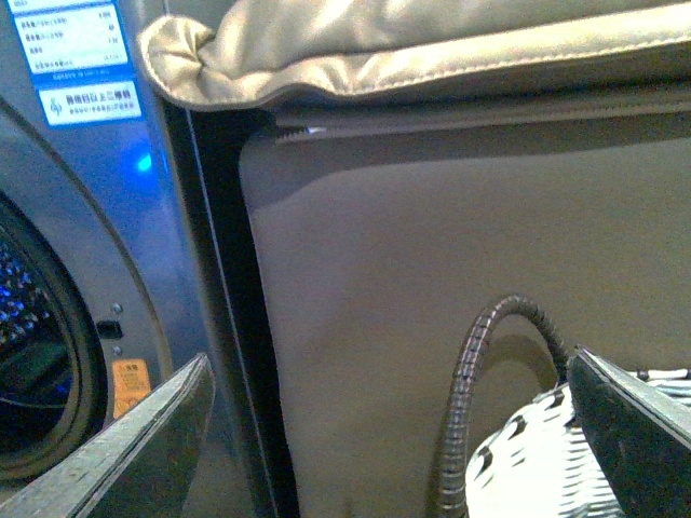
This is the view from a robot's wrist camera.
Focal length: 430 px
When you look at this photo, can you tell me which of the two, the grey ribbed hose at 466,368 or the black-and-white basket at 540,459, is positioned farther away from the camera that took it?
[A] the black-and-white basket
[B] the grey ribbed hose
[A]
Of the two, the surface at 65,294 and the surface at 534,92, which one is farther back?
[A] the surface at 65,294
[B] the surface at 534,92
[A]
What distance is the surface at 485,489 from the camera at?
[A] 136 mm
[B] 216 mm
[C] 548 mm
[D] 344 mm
[B]
